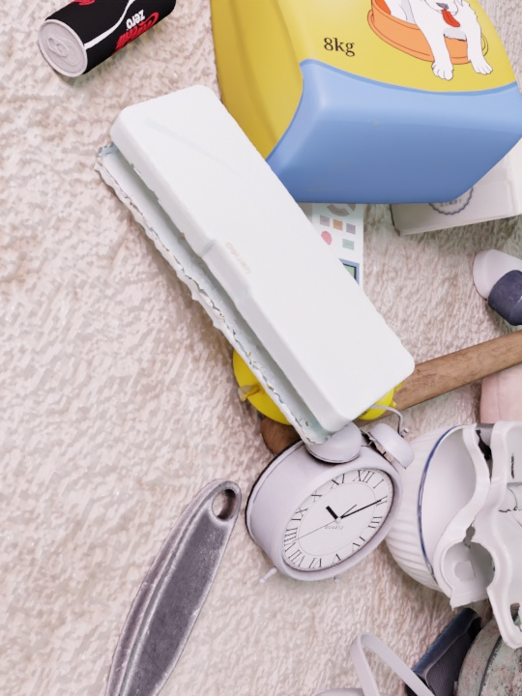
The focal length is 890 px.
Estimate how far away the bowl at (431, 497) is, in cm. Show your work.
Endpoints: (466, 425), (423, 586)
Real size: about 12.0 cm
Size in pixels = sqrt((466 - 423)^2 + (586 - 425)^2) = 167 px
Depth = focal length * real size / size in pixels = 890 * 12.0 / 167 = 64.0 cm
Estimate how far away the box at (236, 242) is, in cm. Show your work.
Endpoints: (134, 104), (366, 411)
Real size: about 20.5 cm
Size in pixels = sqrt((366 - 134)^2 + (411 - 104)^2) = 385 px
Depth = focal length * real size / size in pixels = 890 * 20.5 / 385 = 47.4 cm
